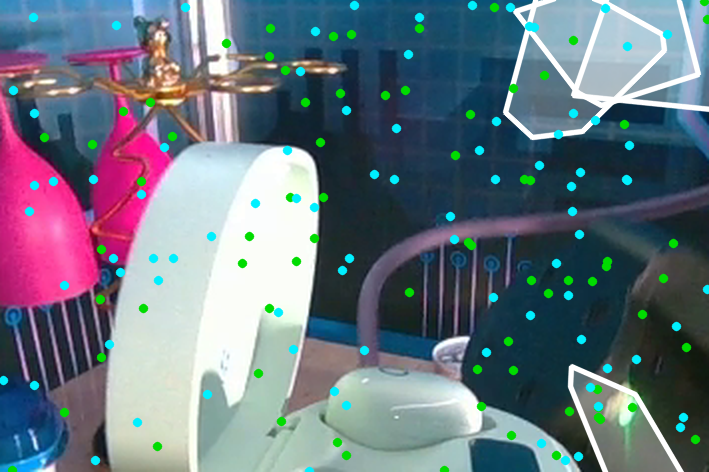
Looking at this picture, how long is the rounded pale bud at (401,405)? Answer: roughly 1.9 cm
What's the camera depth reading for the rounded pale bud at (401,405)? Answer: roughly 9.2 cm
